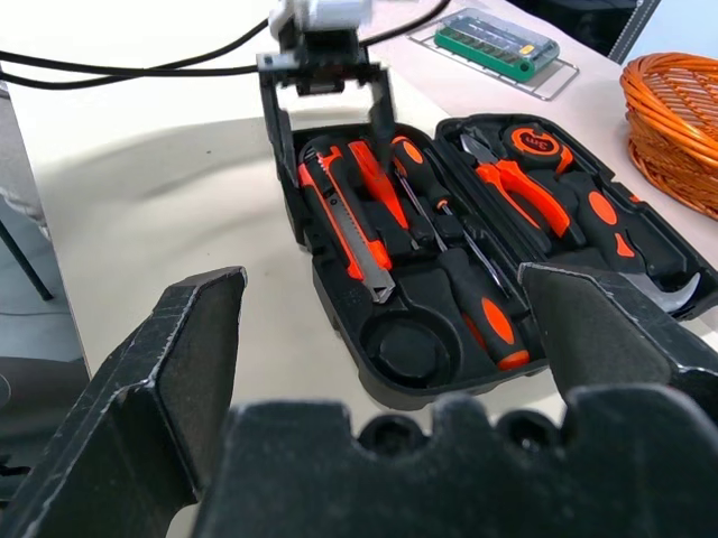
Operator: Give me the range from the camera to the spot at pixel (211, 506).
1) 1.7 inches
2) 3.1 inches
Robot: 1
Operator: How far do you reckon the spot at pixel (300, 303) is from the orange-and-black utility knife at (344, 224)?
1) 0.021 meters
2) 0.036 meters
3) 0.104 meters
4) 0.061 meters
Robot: 4
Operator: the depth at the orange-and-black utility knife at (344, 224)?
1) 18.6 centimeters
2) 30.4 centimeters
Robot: 2
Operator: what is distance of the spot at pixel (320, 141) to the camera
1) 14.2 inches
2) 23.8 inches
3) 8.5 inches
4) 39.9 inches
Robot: 1
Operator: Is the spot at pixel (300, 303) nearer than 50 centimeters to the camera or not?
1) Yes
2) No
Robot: 1
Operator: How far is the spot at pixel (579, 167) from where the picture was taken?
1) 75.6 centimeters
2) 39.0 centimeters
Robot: 2
